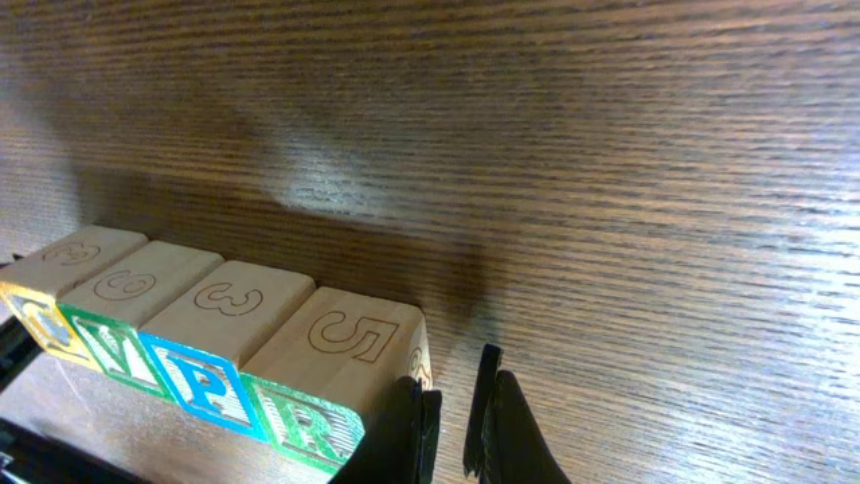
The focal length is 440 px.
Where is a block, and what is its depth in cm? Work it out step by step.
Pixel: (49, 273)
Edges: (41, 345), (83, 228)
Size in the image = sqrt((83 - 41)**2 + (345 - 228)**2) = 124 px
Physical size ~ 3.5 cm
Distance from the camera = focal length * physical size / size in the image = 440 * 3.5 / 124 = 12.4 cm
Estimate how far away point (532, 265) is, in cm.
8.5
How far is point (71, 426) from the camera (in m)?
0.303
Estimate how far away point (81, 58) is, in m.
0.103
